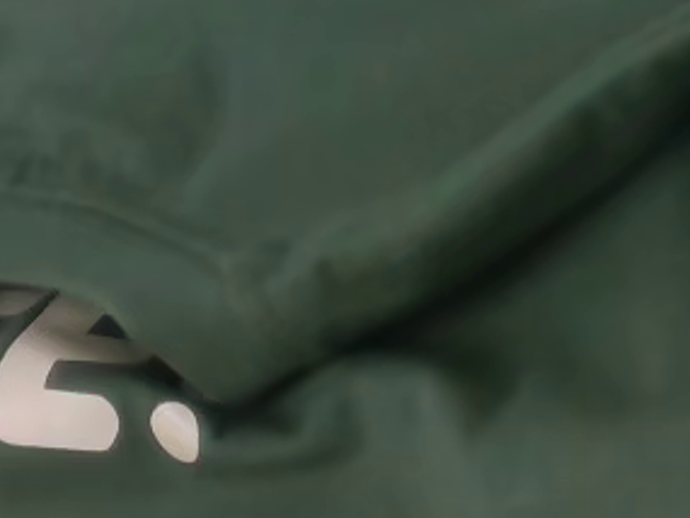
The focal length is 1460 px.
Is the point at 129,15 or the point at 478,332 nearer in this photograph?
the point at 478,332

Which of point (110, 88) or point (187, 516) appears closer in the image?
point (187, 516)

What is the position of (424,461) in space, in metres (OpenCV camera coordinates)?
(0.016, 0.040, 0.290)

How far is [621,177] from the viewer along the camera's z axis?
0.990ft

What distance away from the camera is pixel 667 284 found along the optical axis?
0.286 m

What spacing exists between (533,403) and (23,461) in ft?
0.401

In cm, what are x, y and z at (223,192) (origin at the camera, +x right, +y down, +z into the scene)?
(-2.9, -1.6, 35.0)

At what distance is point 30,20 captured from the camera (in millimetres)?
415

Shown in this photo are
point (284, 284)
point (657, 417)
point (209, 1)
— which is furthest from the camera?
point (209, 1)

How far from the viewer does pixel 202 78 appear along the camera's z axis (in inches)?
14.62

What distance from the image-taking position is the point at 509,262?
0.309 metres

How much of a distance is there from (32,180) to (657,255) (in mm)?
172

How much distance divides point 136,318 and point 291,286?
43mm

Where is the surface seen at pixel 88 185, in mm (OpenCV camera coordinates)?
(-65, -19, 373)

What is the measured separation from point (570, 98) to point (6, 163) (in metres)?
0.163

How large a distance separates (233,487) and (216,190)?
75 mm

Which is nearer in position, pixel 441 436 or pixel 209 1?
pixel 441 436

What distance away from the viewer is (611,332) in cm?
28.9

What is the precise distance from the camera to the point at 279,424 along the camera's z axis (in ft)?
1.026

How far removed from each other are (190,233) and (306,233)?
0.032 metres

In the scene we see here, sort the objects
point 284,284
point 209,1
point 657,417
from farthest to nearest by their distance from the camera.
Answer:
1. point 209,1
2. point 284,284
3. point 657,417

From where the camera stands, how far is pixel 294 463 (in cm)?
30.8

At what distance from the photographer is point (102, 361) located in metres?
0.350
